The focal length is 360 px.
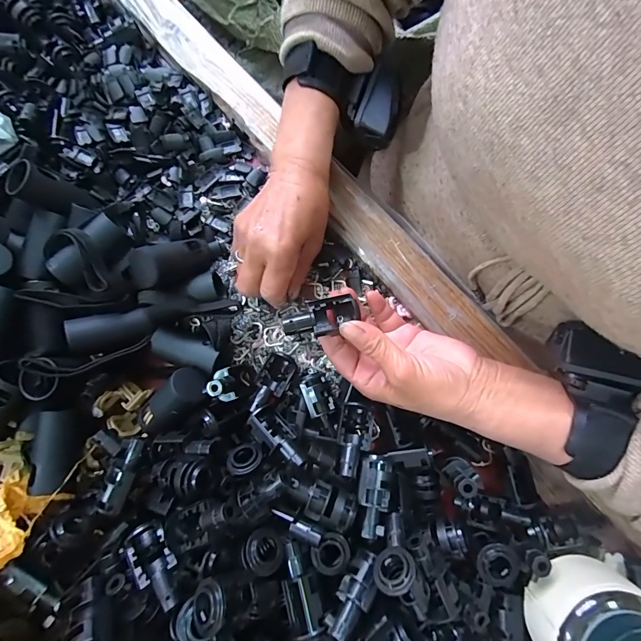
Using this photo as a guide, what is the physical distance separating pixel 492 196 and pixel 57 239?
307 mm

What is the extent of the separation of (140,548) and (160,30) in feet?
1.50

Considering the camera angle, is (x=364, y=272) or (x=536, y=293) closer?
(x=536, y=293)

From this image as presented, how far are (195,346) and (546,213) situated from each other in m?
0.26

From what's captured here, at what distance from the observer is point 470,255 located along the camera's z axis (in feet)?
0.90

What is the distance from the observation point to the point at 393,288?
31.6 centimetres

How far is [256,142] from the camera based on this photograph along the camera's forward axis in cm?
34.2

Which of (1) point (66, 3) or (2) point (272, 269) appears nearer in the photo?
(2) point (272, 269)

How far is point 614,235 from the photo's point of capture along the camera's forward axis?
158 millimetres

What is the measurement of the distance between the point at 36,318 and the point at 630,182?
39.4 cm

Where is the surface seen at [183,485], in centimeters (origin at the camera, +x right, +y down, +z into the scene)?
(-9.0, 10.9, 24.3)

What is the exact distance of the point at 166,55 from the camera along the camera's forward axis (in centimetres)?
36.1

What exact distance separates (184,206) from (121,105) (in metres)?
0.12

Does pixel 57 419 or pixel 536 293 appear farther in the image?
pixel 57 419

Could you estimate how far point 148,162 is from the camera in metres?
0.33

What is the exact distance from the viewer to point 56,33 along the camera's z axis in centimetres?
35.0

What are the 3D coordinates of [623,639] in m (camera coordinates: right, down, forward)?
(0.167, 0.176, 0.203)

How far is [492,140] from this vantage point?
17.7 centimetres

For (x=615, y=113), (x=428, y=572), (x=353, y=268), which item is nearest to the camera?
(x=615, y=113)

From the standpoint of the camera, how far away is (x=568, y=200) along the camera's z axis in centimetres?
16.4

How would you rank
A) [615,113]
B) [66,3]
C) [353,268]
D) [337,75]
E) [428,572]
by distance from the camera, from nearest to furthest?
[615,113]
[428,572]
[337,75]
[353,268]
[66,3]

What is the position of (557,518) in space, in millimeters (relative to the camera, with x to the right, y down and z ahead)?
(183, 153, 283)

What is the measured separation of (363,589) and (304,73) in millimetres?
359
